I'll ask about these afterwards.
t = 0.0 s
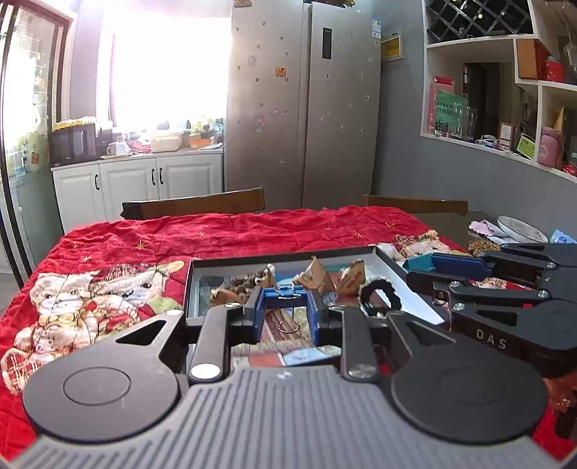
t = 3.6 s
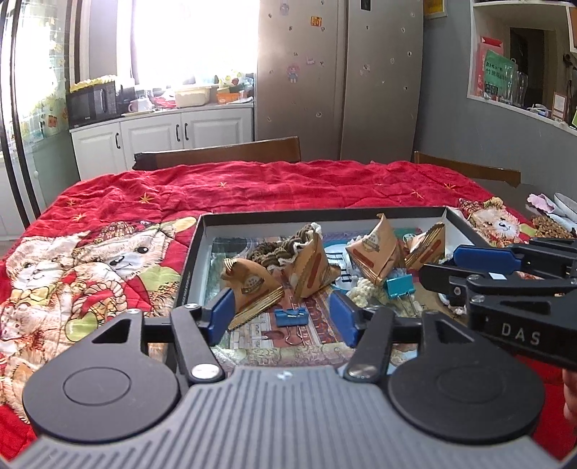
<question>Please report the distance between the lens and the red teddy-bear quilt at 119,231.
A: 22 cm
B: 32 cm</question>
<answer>B: 32 cm</answer>
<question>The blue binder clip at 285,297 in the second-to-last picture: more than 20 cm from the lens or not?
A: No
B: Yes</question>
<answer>A: No</answer>
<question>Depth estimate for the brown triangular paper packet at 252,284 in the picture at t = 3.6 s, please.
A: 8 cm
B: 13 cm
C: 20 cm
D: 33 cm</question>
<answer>C: 20 cm</answer>
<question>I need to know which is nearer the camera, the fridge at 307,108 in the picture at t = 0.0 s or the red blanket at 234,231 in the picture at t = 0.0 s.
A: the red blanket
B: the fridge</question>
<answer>A: the red blanket</answer>
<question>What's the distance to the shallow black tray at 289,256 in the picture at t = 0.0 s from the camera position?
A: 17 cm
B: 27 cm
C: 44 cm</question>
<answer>C: 44 cm</answer>
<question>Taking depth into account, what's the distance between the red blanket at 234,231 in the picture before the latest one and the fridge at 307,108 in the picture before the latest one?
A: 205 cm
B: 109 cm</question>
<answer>B: 109 cm</answer>
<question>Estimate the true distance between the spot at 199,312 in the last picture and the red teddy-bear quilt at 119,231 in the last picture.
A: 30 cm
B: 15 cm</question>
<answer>A: 30 cm</answer>
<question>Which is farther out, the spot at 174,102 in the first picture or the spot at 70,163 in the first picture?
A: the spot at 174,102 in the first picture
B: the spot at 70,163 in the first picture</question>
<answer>A: the spot at 174,102 in the first picture</answer>
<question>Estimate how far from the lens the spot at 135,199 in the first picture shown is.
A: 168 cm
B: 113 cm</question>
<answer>A: 168 cm</answer>
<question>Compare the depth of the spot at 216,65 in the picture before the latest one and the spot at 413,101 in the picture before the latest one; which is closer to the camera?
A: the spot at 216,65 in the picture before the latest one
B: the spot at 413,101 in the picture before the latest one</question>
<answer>B: the spot at 413,101 in the picture before the latest one</answer>
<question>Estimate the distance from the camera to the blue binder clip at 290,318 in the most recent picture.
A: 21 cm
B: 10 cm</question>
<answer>A: 21 cm</answer>
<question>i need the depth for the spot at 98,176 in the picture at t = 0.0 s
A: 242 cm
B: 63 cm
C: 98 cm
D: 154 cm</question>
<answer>D: 154 cm</answer>
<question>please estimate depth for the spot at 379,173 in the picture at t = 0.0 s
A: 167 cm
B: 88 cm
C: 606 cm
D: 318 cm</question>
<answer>A: 167 cm</answer>
